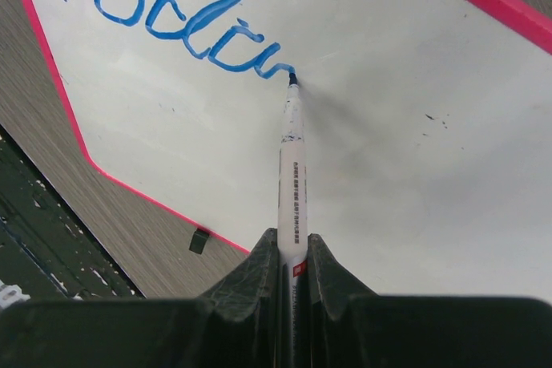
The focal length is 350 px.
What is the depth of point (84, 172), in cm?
33.4
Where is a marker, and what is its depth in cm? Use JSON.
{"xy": [289, 324], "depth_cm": 10.0}
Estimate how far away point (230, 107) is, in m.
0.18
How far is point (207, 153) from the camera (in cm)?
22.1
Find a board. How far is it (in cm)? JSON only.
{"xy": [476, 116], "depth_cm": 13.2}
